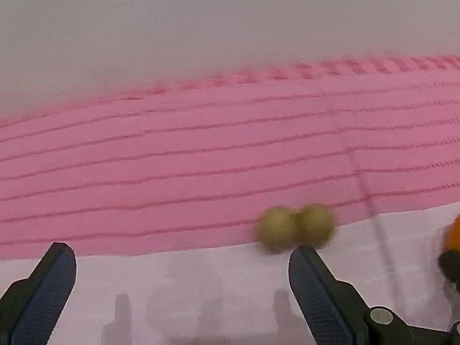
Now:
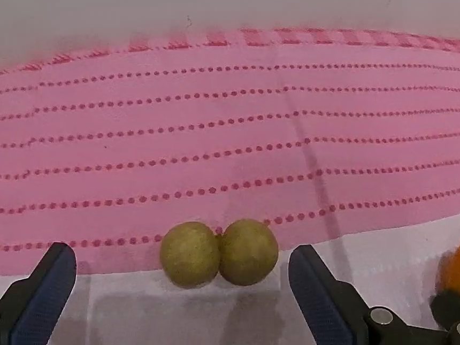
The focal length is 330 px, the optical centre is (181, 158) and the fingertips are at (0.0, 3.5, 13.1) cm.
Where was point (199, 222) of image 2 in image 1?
[282, 206]
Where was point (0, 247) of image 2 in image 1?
[126, 236]
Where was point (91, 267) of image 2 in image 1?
[204, 245]
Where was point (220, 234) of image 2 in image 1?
[296, 213]
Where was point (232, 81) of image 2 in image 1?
[291, 107]
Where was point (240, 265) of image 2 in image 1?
[312, 233]
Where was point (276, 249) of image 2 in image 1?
[333, 223]
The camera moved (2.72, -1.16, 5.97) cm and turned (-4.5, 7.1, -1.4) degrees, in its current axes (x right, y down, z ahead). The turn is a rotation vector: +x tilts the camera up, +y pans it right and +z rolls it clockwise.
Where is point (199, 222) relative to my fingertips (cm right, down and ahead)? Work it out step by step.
In image 1: (282, 206)
Lens distortion: small
Corrected for the turn = (282, 206) rotated by (4.5, -7.1, 1.4) degrees = (237, 181)
Disparity in y = 181 - 222 = -41 px
Pixels from centre = 181 - 158 = 23 px
Depth = (focal length · move down - pixels from centre · move ahead) / disparity = (330 · (-1.16) - 23 · 5.97) / (-41) = (-382.8 - 137.31) / (-41) = -520.11 / (-41) = 12.7 cm
Right of the camera = (x - centre x) · depth / focal length = (199 - 181) · 12.7 / 330 = 0.7 cm
Down from the camera = (y - centre y) · depth / focal length = (222 - 158) · 12.7 / 330 = 2.5 cm
Offset = (right, down, depth) - fingertips = (0.7, 2.5, 12.7) - (0.0, 3.5, 13.1) = (0.7, -1.0, -0.4) cm
Is that point where the fingertips would close? maybe
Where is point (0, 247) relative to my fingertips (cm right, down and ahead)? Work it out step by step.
In image 1: (126, 236)
Lens distortion: too large to triangulate
Depth ≈ 13.9 cm
Right of the camera ≈ -8.8 cm
Down from the camera ≈ 4.4 cm
Offset = (right, down, depth) - fingertips = (-8.8, 4.4, 13.9) - (0.0, 3.5, 13.1) = (-8.8, 0.9, 0.8) cm
Is that point where the fingertips would close? no
